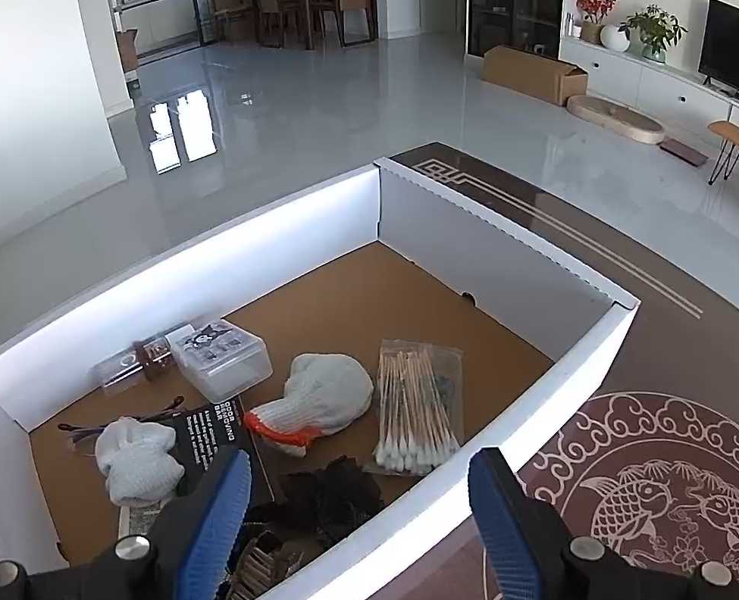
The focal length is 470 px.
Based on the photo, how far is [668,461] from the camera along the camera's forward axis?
323 mm

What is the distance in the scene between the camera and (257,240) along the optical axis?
45.4 centimetres

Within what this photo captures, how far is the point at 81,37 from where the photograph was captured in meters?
1.490

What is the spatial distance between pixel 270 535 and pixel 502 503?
206 millimetres

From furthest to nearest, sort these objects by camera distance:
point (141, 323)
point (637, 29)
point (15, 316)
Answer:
point (637, 29) → point (15, 316) → point (141, 323)

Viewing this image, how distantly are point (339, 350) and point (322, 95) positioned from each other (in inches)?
107.58

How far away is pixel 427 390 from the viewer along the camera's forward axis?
380mm

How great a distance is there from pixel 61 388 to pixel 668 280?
0.698 metres

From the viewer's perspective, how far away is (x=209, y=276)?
1.435 ft

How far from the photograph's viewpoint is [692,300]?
0.476m

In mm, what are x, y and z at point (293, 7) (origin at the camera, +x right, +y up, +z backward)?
(-717, 2912, -3917)

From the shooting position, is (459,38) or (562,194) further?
(459,38)

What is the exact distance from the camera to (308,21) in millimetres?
3836

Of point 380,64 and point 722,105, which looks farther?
point 380,64

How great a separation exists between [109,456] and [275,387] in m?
0.160

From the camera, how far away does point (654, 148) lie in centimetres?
223.3

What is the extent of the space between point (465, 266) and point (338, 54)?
3912mm

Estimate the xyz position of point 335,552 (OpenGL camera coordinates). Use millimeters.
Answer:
(-16, -122, -202)

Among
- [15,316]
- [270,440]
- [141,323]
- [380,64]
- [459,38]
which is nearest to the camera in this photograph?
[270,440]

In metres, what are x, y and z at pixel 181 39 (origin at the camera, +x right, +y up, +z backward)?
(-2.267, 3.266, -4.767)

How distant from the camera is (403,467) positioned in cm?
32.2

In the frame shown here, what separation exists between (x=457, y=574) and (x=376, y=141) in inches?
83.75

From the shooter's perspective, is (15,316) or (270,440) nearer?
(270,440)
